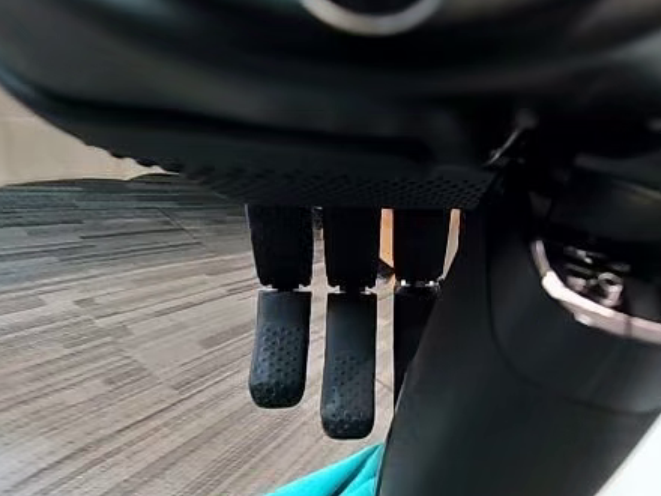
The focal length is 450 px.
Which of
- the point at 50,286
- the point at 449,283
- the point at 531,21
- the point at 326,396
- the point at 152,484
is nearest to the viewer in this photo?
the point at 531,21

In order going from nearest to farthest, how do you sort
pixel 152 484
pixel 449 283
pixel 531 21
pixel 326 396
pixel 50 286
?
pixel 531 21, pixel 449 283, pixel 326 396, pixel 152 484, pixel 50 286

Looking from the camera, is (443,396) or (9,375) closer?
(443,396)

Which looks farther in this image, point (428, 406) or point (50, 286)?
point (50, 286)

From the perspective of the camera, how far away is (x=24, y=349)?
0.76m

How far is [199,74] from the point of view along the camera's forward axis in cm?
5.2

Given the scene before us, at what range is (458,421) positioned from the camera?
60 mm

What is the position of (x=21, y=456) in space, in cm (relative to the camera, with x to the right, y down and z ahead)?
(-38.6, 26.5, 60.4)

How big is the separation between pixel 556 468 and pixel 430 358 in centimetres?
2.3

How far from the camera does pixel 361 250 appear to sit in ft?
0.42

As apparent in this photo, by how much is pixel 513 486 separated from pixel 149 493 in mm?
687

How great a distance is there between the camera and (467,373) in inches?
2.28

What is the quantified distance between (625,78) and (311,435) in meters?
0.86

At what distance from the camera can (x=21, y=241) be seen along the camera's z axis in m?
0.97

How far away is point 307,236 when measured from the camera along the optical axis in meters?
0.13

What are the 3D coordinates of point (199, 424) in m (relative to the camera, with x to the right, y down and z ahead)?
(-0.212, 0.288, 0.746)

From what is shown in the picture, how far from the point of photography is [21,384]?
703 mm

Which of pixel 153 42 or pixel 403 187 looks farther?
pixel 403 187

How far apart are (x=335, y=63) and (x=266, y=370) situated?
0.323 feet

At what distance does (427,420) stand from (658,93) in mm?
51

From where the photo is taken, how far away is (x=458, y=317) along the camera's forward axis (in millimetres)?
60

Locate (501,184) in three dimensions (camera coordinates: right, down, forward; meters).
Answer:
(0.024, -0.009, 0.062)
